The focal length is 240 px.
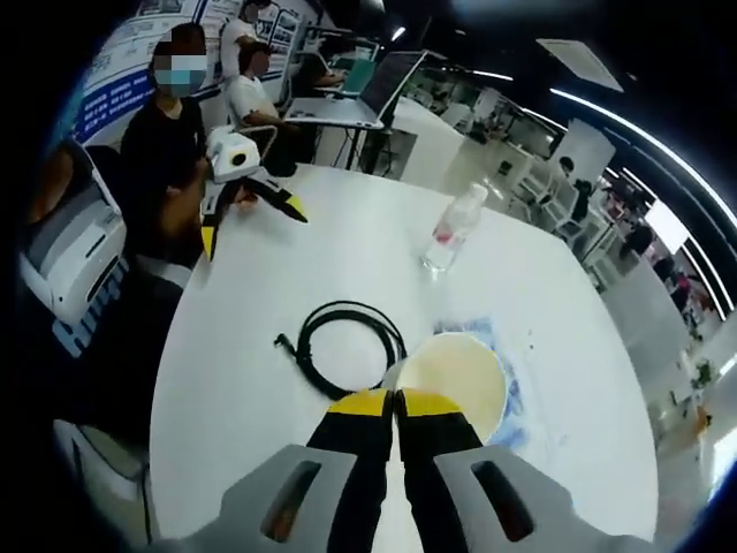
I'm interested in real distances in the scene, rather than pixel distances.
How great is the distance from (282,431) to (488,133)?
225.72 inches

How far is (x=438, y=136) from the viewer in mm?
1725

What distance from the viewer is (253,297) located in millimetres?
300

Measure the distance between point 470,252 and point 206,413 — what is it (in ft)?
1.838

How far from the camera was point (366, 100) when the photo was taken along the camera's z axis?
0.631 metres

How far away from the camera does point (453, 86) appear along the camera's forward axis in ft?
12.610

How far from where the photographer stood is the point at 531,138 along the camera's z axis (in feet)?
12.214

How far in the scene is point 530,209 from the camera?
2769 millimetres

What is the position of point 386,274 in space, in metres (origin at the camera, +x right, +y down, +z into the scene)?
(-0.006, -0.011, 0.406)

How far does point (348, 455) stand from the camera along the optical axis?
2.15 inches

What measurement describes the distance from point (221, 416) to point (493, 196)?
3668mm

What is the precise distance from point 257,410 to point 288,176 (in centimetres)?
50.6

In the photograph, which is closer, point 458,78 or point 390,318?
point 390,318

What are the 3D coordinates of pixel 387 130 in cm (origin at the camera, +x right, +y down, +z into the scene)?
(-0.8, -42.8, 60.3)

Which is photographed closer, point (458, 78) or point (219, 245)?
point (219, 245)

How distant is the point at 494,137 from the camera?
14.083ft

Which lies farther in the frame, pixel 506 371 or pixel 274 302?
pixel 506 371
